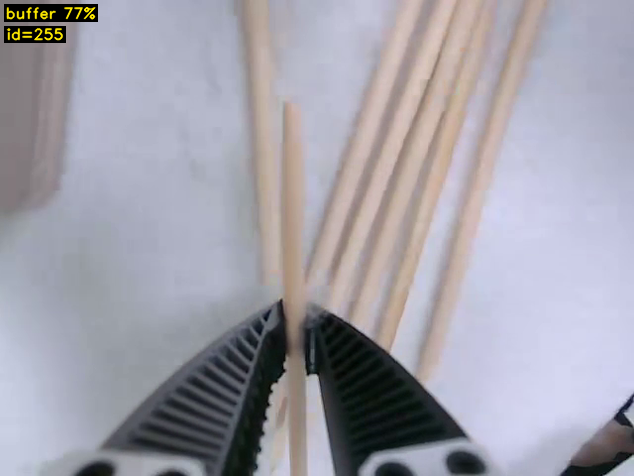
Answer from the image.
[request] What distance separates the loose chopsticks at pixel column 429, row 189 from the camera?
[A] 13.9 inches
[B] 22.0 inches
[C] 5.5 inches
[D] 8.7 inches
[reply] C
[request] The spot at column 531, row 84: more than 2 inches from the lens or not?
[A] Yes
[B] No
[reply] A
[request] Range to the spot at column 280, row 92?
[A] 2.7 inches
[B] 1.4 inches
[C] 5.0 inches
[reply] C
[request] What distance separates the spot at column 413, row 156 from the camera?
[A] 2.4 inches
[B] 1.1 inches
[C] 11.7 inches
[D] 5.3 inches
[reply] D
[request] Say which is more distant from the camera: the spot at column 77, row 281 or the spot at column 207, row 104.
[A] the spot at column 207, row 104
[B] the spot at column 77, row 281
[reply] B
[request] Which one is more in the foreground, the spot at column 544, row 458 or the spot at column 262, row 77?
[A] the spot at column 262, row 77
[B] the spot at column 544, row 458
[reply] A
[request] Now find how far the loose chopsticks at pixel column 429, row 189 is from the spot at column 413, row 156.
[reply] 0.5 inches
